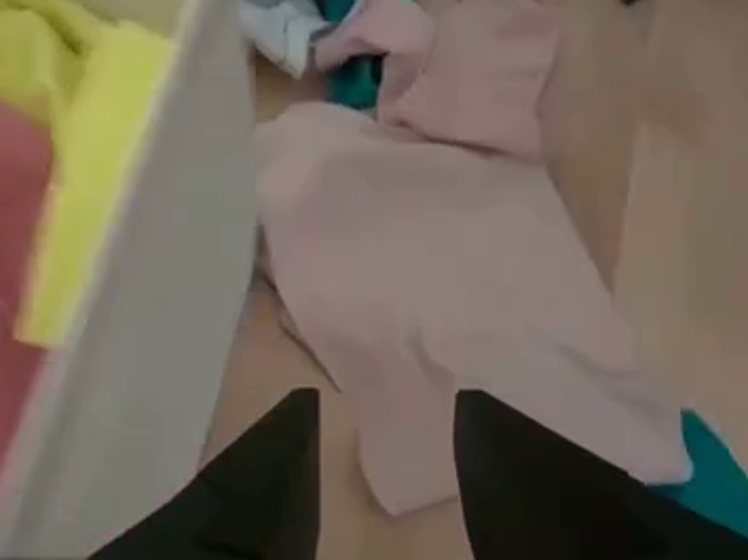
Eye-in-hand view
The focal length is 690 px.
**Question:** Depth reading at the pink garment @ x=442, y=290? [mm]
**Answer:** 379 mm

**Question:** Which side would I find the pink garment @ x=442, y=290 on relative to my fingers, left or right?
**Answer:** right

